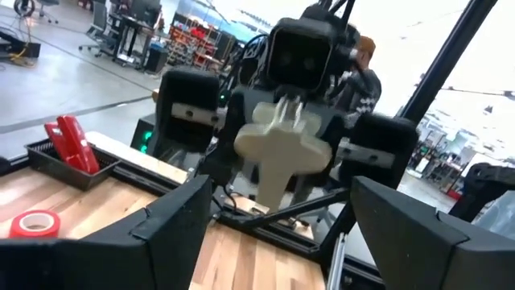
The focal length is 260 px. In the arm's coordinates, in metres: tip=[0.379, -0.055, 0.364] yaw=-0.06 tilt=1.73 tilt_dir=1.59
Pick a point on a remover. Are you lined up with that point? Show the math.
Remover: at (282, 149)
Going straight down, the gripper lands at: (283, 192)
Offset right in the image ≈ -0.008 m
Offset up in the image ≈ 0.008 m
Image right, in the arm's axes = (cos(yaw), sin(yaw)) = (cos(-0.06), sin(-0.06)) = (0.998, -0.060)
Image up, in the arm's axes = (-sin(yaw), cos(yaw)) = (0.060, 0.998)
Move = offset right × image right + offset up × image up = -0.008 × (0.998, -0.060) + 0.008 × (0.060, 0.998) = (-0.008, 0.008) m
Goal = tip + move = (0.379, -0.055) + (-0.008, 0.008) = (0.371, -0.047) m
Length of the move = √((-0.008)² + 0.008²) = 0.011 m
Lined up (within 0.02 m)? 0.011 < 0.02, so yes
